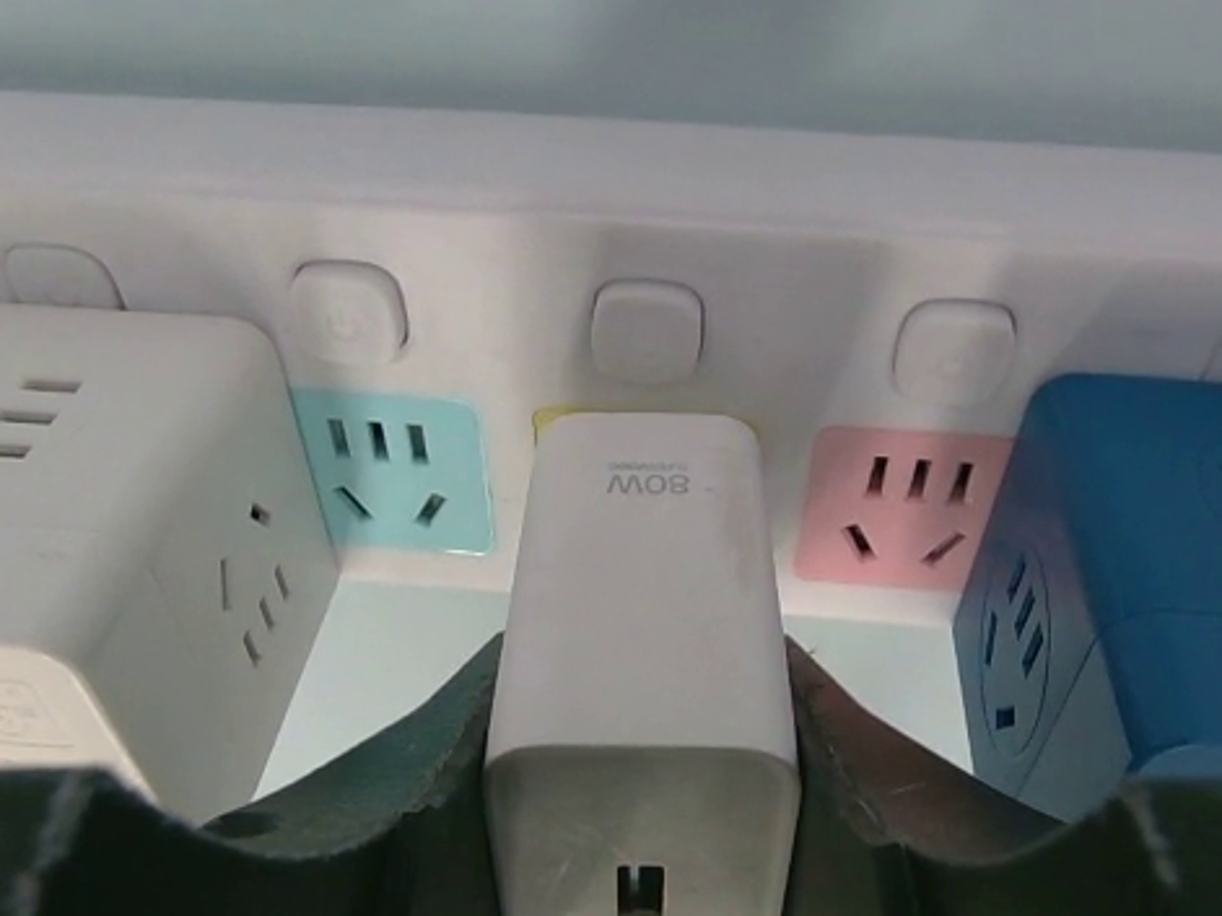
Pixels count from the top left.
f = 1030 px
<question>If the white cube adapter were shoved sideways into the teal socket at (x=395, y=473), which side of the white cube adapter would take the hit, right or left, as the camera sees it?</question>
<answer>right</answer>
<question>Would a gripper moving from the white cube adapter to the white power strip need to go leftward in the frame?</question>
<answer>no</answer>
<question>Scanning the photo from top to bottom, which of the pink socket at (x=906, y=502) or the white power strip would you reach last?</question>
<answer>the pink socket</answer>
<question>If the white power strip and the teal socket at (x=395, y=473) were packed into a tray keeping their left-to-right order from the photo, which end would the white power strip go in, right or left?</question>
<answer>right</answer>
